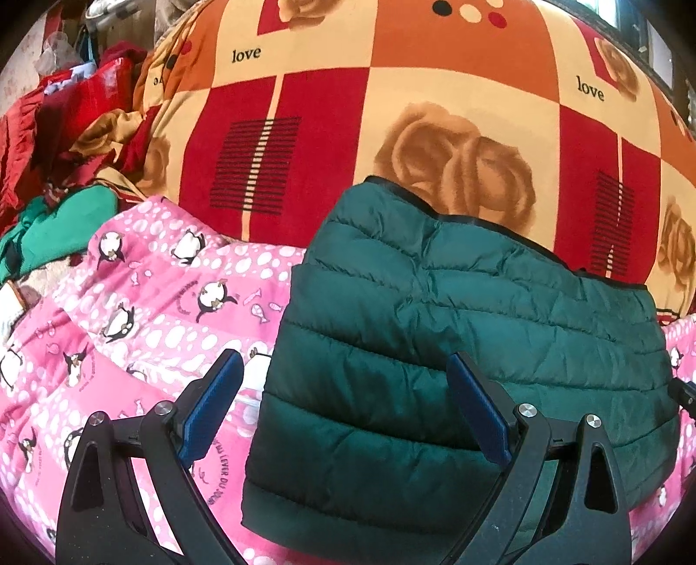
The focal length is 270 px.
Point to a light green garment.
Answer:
(57,222)

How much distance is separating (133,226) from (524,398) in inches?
17.00

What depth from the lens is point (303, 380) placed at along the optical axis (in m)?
0.131

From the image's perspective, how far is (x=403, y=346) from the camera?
137 millimetres

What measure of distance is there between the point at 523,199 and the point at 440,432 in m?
0.285

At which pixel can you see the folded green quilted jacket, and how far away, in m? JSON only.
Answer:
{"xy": [457, 339], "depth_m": 0.136}

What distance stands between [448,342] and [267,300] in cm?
17.2

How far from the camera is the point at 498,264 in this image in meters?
0.175

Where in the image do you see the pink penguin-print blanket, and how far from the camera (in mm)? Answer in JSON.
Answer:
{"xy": [144, 330], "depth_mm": 209}

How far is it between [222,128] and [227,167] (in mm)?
71

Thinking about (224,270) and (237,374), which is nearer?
(237,374)

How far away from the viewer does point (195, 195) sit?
1.113ft

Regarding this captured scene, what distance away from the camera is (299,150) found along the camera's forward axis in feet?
1.012

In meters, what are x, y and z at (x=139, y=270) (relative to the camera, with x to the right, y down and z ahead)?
(-0.254, -0.018, 0.261)

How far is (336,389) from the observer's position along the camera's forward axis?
125 millimetres

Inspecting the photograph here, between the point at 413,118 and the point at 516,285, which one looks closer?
the point at 516,285

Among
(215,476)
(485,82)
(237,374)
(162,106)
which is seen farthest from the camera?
(162,106)

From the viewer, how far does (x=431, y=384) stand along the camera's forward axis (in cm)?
12.0

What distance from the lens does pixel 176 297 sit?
0.821ft

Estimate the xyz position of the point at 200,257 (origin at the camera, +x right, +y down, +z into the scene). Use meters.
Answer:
(-0.176, -0.033, 0.294)
